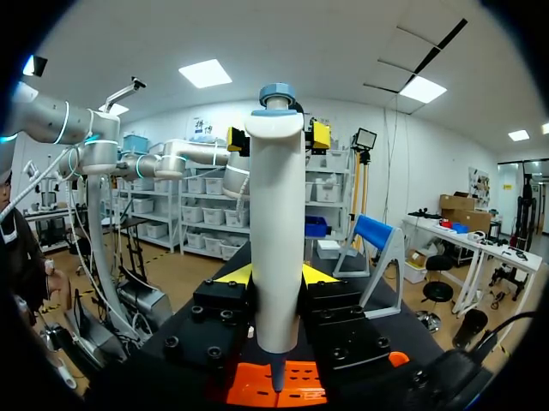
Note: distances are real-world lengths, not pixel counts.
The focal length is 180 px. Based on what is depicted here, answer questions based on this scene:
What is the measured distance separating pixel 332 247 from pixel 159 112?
4.13 m

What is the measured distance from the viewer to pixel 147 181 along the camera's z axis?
2677 millimetres

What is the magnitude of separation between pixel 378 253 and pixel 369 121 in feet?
7.26

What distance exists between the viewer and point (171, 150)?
27.08 inches

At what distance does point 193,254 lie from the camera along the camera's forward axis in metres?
2.52

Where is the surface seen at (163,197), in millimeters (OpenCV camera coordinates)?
(-2193, -56, 2960)

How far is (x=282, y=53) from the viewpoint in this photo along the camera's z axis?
1.56 meters

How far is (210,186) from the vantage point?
2.39 m

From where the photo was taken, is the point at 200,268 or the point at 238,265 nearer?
the point at 238,265

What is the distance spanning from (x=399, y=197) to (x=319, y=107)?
6.533 ft

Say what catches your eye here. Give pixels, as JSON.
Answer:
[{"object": "white pipette", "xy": [274, 240]}]

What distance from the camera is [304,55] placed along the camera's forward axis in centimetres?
155.9

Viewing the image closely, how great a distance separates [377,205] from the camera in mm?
2583

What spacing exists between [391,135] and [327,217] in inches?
71.40

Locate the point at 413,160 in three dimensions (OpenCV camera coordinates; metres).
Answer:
(2.356, -0.696, 2.465)

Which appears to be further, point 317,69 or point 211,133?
point 211,133

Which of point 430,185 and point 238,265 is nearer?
point 238,265

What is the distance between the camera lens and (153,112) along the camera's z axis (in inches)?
113.99
